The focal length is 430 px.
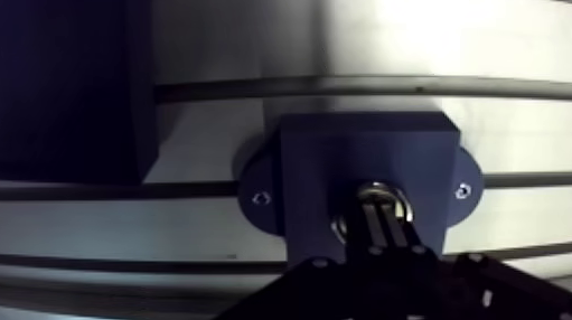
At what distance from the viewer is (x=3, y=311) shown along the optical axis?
0.242 m

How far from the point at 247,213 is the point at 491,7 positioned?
14.8cm

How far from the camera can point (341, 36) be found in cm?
17.6

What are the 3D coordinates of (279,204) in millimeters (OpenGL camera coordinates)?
(-3, -20, -195)

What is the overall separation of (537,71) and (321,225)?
0.415 ft

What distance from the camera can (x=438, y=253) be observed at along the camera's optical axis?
19.0cm

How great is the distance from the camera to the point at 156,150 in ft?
0.622

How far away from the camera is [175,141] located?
7.82 inches

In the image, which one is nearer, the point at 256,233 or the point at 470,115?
the point at 470,115

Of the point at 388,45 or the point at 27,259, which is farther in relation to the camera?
the point at 27,259

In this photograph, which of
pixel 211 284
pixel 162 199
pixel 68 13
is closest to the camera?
pixel 68 13

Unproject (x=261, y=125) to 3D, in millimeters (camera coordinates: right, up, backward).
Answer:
(-11, 15, -194)

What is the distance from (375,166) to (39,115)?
0.519ft

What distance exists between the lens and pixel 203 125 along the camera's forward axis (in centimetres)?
19.5

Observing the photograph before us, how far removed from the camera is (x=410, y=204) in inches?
6.98

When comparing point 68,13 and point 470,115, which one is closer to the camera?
point 68,13

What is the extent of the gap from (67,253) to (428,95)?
0.218 m

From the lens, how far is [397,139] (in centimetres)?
16.9

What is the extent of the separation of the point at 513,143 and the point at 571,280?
4.77 inches

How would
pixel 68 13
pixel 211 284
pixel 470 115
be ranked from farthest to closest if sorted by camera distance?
pixel 211 284 > pixel 470 115 > pixel 68 13

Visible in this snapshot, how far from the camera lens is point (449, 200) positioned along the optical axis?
0.588ft

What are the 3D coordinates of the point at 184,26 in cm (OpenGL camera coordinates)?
(-4.4, 5.8, -17.6)

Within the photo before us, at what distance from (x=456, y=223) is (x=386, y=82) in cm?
7.9
